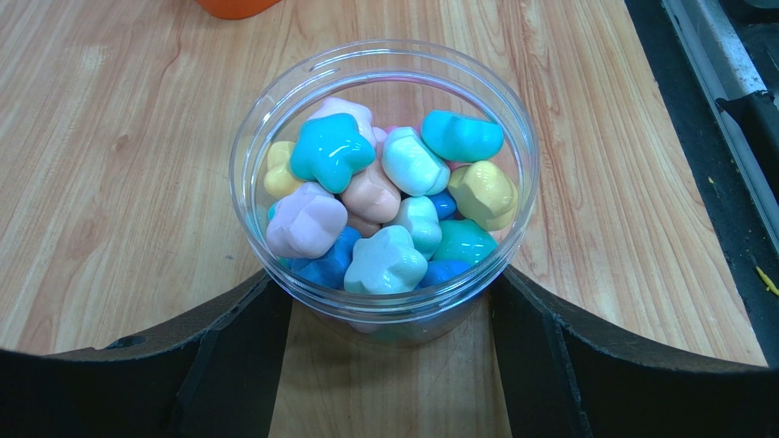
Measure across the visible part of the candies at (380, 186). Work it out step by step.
Physical size ≈ 1.5 cm
Edges: (360, 172), (401, 201)
Size in pixels = sqrt((401 - 360)^2 + (201 - 172)^2) = 50 px
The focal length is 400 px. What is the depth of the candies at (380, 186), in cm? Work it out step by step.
Distance from the camera = focal length * physical size / size in pixels = 400 * 1.5 / 50 = 12.0 cm
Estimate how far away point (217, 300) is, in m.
0.102
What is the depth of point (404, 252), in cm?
10.5
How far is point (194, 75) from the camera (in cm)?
20.4
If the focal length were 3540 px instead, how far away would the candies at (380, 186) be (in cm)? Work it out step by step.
Distance from the camera = focal length * physical size / size in pixels = 3540 * 1.5 / 50 = 106.2 cm
